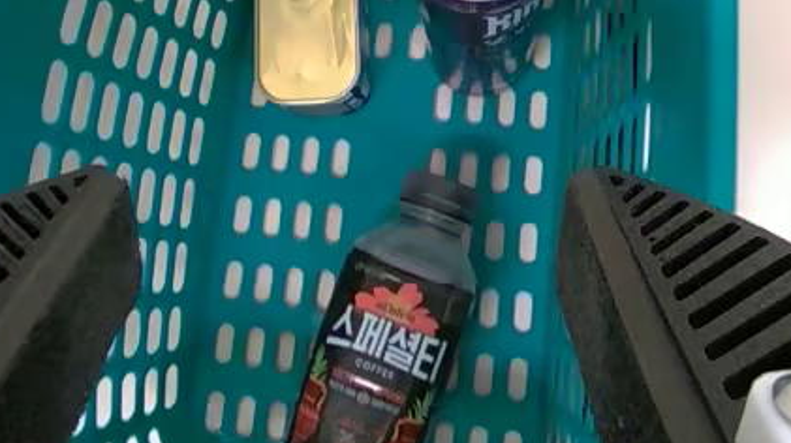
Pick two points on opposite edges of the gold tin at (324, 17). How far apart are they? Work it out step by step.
Actual size ≈ 5.7 cm
Edge pixels: (257, 23), (362, 14)
Apparent size = sqrt((362 - 257)^2 + (23 - 14)^2) = 105 px
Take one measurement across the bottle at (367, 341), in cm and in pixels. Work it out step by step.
Actual size ≈ 6.2 cm
Edge pixels: (322, 325), (447, 371)
Apparent size = sqrt((447 - 322)^2 + (371 - 325)^2) = 133 px
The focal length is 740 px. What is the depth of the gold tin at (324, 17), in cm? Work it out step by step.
Depth = focal length * actual size / apparent size = 740 * 5.7 / 105 = 40.2 cm
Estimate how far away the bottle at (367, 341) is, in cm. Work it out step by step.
Depth = focal length * actual size / apparent size = 740 * 6.2 / 133 = 34.5 cm
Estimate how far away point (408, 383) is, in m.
0.330
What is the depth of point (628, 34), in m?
0.299
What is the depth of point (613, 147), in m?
0.308
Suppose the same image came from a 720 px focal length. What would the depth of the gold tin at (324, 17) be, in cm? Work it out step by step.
Depth = focal length * actual size / apparent size = 720 * 5.7 / 105 = 39.1 cm
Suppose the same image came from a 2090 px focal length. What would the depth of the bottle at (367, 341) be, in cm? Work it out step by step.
Depth = focal length * actual size / apparent size = 2090 * 6.2 / 133 = 97.4 cm
